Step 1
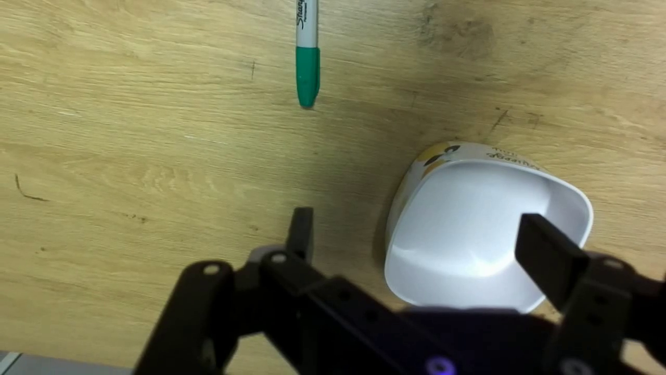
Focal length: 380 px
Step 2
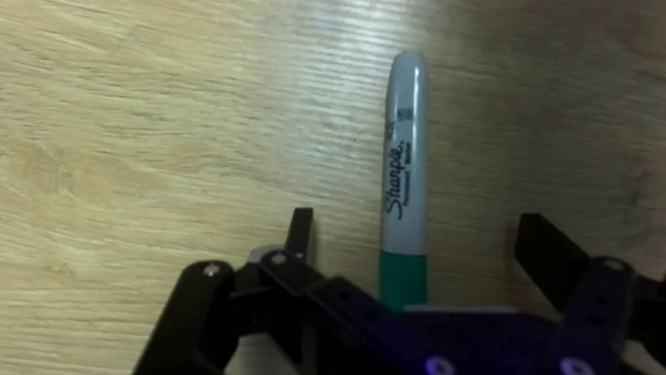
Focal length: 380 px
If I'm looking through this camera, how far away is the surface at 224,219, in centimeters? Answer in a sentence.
Its depth is about 18.0cm.
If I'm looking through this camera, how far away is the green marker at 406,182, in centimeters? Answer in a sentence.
I'd say 16.0cm.
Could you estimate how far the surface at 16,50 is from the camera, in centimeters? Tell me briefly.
Maybe 18.3cm.
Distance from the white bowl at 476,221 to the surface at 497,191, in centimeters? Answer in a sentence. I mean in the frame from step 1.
It comes to 4.0cm.
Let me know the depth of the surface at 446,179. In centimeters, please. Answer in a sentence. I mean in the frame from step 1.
The surface at 446,179 sits about 39.5cm away.
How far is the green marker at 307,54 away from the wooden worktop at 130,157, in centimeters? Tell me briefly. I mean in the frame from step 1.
roughly 20.8cm
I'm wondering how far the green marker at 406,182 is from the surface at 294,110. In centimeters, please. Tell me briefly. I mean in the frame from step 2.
Approximately 6.2cm.
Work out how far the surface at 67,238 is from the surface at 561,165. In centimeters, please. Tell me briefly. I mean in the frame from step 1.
Straight line: 54.2cm.
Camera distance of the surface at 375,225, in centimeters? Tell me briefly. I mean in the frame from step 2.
Estimated at 17.8cm.
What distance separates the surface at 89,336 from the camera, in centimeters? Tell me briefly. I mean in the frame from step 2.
Looks like 18.3cm.
